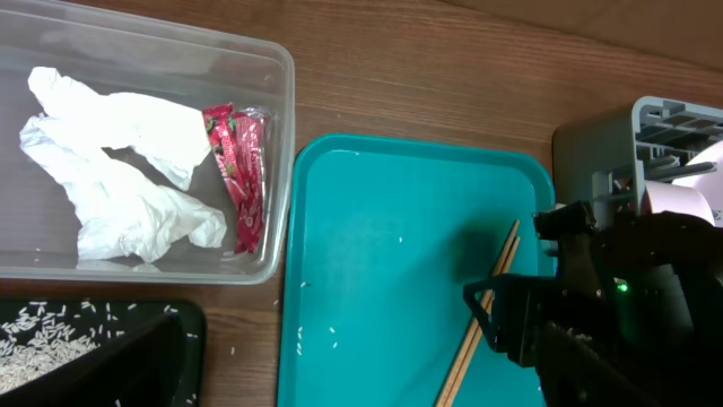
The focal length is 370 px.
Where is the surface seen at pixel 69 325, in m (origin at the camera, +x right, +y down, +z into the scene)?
(-0.249, 0.102, 0.309)

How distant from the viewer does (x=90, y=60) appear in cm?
32.6

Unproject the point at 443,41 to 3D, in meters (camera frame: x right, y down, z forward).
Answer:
(0.098, -0.198, 0.443)

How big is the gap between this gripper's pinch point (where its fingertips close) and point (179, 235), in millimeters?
254

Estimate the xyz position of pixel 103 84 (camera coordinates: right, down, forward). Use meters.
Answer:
(-0.242, -0.112, 0.339)

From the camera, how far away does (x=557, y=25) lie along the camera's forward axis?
1.572 feet

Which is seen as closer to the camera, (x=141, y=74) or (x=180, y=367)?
(x=180, y=367)

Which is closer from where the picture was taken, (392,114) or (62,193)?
(62,193)

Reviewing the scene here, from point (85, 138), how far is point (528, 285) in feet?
1.22

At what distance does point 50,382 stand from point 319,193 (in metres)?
0.32

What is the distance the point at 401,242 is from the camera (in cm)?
39.0

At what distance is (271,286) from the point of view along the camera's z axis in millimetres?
356

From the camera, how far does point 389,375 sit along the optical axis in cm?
36.6

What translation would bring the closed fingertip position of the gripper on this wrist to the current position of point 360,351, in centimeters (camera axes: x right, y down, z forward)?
(-0.1, 11.2, 26.8)

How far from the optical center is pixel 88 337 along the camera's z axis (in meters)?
0.31

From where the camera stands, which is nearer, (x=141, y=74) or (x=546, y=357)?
(x=546, y=357)

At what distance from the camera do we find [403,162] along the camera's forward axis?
404 millimetres

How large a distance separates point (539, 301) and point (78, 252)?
0.39 m

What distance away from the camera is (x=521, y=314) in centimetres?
28.6

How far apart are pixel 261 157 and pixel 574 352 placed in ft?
0.98

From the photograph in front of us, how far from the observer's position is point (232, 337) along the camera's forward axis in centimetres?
34.2

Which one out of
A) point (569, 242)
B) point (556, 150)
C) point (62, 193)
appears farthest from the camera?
point (556, 150)

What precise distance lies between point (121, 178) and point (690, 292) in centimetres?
39.8

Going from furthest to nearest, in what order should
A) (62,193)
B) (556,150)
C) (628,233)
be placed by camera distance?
(556,150)
(62,193)
(628,233)

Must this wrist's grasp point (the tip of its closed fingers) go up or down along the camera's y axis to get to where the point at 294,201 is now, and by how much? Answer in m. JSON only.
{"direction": "up", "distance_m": 0.036}

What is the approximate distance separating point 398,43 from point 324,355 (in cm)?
35.1

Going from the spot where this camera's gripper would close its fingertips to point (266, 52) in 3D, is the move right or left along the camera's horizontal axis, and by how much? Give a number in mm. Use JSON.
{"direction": "left", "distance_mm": 74}
